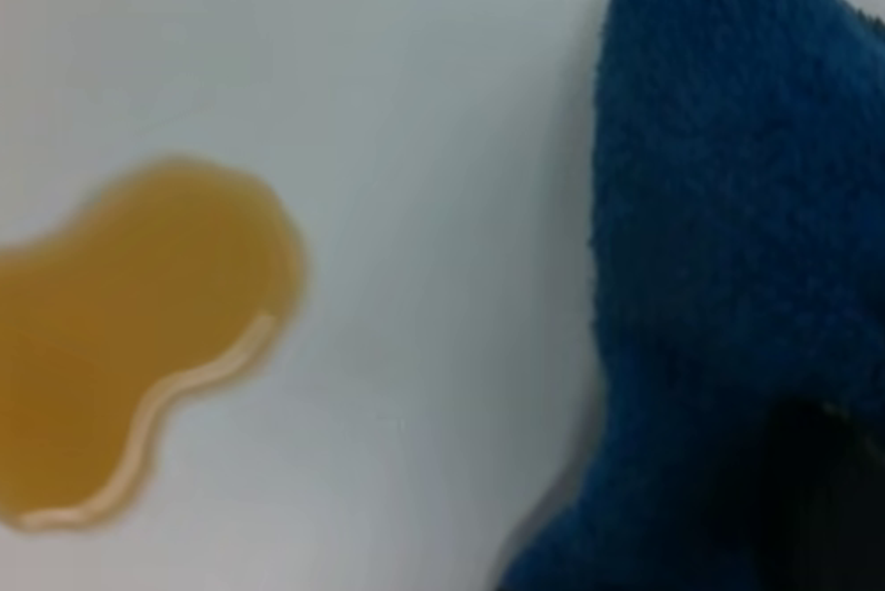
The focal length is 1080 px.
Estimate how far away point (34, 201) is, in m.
0.153
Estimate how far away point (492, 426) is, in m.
0.150
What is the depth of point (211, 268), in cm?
15.2
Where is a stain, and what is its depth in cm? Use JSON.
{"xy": [34, 361], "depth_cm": 14.8}
